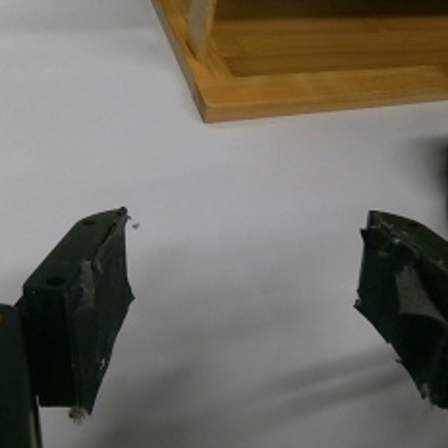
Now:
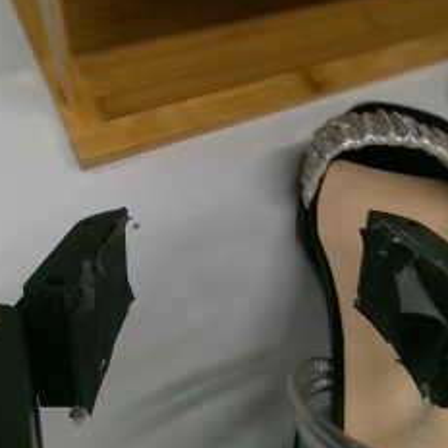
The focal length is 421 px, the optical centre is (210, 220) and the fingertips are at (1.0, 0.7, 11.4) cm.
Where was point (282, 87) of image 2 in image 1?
[425, 77]
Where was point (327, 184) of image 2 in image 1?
out of view
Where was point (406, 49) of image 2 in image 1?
out of view
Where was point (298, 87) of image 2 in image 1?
[441, 79]
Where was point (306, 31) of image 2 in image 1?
[442, 34]
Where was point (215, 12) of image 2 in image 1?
[345, 6]
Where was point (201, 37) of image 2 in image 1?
[333, 23]
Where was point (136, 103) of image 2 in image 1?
[265, 68]
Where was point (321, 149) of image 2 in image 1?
out of view
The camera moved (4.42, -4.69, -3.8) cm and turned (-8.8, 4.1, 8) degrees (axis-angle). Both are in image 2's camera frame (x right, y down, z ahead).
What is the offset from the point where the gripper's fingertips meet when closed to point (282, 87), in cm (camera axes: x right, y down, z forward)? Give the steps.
Match in image 1: (425, 77)
Lens distortion: small
Without the rotation = (425, 77) rotated by (8.8, -4.1, -8) degrees = (375, -22)
Parallax in y = -22 - 87 = -109 px
Pixels from centre = -22 - 220 = -242 px
Depth = (focal length · move down - pixels from centre · move ahead) / parallax = (421 · (-4.69) - (-242) · (-3.8)) / (-109) = (-1974.49 - 919.6) / (-109) = -2894.09 / (-109) = 26.6 cm
Right of the camera = (x - centre x) · depth / focal length = (282 - 210) · 26.6 / 421 = 4.5 cm
Down from the camera = (y - centre y) · depth / focal length = (87 - 220) · 26.6 / 421 = -8.4 cm
Offset = (right, down, depth) - fingertips = (4.5, -8.4, 26.6) - (1.0, 0.7, 11.4) = (3.5, -9.1, 15.2) cm
Would closing now pinch that exact spot? no
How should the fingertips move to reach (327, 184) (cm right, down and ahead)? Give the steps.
Match in image 1: out of view, so can't triangulate
Depth ≈ 22.0 cm
Right of the camera = (x - centre x) · depth / focal length = (327 - 210) · 22.0 / 421 = 6.1 cm
Down from the camera = (y - centre y) · depth / focal length = (184 - 220) · 22.0 / 421 = -1.9 cm
Offset = (right, down, depth) - fingertips = (6.1, -1.9, 22.0) - (1.0, 0.7, 11.4) = (5.1, -2.6, 10.6) cm
Would closing now pinch that exact spot? no
